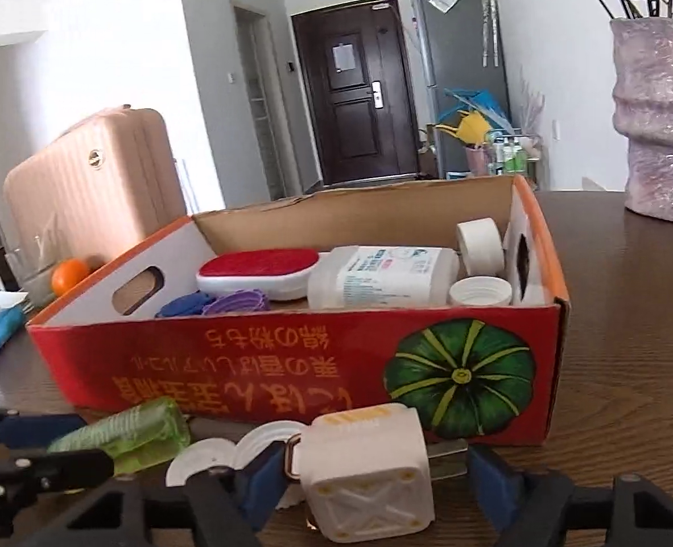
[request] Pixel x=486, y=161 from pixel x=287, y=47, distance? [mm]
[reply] ~3025 mm
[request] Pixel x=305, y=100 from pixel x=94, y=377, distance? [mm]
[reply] ~4769 mm
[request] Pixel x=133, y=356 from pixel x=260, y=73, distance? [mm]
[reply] ~4115 mm
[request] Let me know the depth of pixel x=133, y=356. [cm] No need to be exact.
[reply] ~21 cm
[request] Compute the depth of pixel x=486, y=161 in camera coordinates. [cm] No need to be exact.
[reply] ~219 cm
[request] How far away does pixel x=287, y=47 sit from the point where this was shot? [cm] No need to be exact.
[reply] ~415 cm
